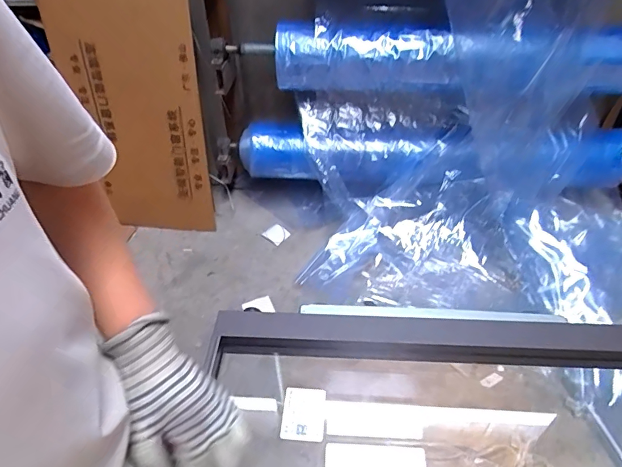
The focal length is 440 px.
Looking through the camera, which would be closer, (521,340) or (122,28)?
(521,340)

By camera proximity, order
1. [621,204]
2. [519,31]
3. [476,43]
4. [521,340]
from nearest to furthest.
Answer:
[521,340]
[519,31]
[476,43]
[621,204]

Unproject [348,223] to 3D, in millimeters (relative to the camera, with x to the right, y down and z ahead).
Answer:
(153, -39, 1809)

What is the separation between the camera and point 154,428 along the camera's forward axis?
34.0 centimetres

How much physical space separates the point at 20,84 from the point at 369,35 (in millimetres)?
1375

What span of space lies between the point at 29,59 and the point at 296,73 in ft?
4.336

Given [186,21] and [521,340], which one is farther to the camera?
[186,21]

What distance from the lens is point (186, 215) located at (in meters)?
1.770

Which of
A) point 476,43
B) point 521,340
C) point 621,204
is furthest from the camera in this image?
point 621,204

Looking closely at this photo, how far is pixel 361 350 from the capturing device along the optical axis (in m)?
0.477

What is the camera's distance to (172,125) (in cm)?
160.8

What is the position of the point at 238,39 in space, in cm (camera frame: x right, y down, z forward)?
(-29.7, -79.5, 181.2)

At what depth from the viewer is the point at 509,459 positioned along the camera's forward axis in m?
1.199

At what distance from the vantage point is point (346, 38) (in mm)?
1491

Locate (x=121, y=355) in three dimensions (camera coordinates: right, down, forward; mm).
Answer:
(-154, 99, 359)

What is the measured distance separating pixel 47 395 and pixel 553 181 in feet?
6.139

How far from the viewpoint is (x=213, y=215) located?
71.68 inches

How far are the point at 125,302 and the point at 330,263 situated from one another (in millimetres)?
1334

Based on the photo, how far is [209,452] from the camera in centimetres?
34.6

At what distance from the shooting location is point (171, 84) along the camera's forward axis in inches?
60.58

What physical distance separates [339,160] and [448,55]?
562mm

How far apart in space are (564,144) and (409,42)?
737 millimetres

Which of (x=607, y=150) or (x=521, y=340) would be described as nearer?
(x=521, y=340)
